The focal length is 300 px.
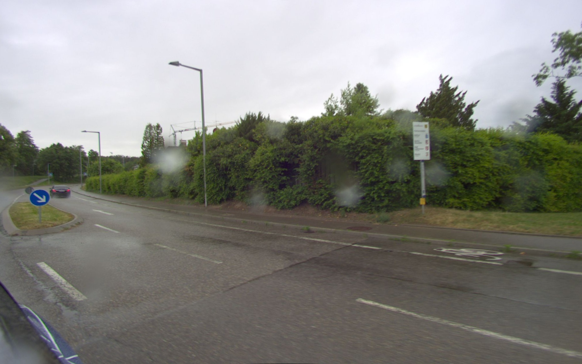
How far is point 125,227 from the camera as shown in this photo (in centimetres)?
1135

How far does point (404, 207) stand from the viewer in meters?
10.4

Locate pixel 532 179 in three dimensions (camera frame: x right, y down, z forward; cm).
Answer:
(1011, -7, 1245)

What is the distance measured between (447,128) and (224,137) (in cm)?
1230

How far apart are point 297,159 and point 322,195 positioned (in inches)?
70.7

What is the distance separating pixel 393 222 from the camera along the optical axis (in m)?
9.69

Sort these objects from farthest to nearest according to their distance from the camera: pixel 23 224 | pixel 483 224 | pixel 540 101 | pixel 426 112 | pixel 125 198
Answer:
pixel 125 198 > pixel 540 101 > pixel 426 112 > pixel 23 224 > pixel 483 224

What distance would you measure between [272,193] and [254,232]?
243 centimetres

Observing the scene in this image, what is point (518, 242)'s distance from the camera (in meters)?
6.35

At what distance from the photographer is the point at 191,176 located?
20.5m

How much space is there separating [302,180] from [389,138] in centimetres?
406

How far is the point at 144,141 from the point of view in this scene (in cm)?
3211

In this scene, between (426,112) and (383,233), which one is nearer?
(383,233)

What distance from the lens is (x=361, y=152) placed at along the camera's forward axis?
10867 millimetres

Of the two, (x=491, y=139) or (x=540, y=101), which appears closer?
(x=491, y=139)

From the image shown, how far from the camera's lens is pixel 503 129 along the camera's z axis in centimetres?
1270

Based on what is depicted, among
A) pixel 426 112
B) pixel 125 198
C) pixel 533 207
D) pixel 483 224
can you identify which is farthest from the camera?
pixel 125 198

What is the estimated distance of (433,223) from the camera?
8.91m

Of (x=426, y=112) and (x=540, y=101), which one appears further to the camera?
(x=540, y=101)

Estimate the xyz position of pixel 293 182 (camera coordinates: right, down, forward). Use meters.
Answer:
(0.34, 0.08, 14.83)

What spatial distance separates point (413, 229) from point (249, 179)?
877cm

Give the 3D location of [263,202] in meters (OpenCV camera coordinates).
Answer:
(-1.12, 1.05, 14.94)

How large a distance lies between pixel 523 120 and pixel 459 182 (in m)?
22.2
